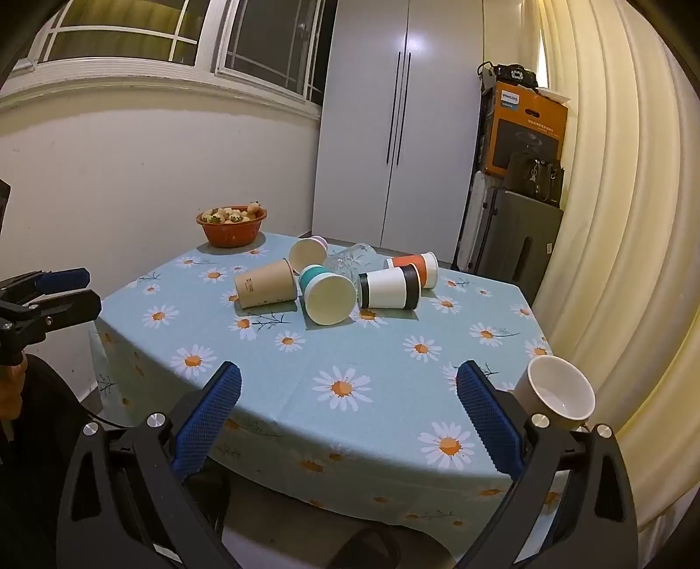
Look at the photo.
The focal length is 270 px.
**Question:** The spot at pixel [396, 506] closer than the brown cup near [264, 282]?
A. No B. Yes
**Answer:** B

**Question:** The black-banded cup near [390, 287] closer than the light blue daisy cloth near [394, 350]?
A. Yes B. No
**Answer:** B

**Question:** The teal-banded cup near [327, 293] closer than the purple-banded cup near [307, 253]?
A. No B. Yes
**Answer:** B

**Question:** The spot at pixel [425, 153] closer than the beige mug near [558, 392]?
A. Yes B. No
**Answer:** B

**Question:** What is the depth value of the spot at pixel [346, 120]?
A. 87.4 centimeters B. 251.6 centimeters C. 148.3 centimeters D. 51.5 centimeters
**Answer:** C

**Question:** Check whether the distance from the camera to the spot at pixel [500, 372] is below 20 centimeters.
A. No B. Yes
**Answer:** A

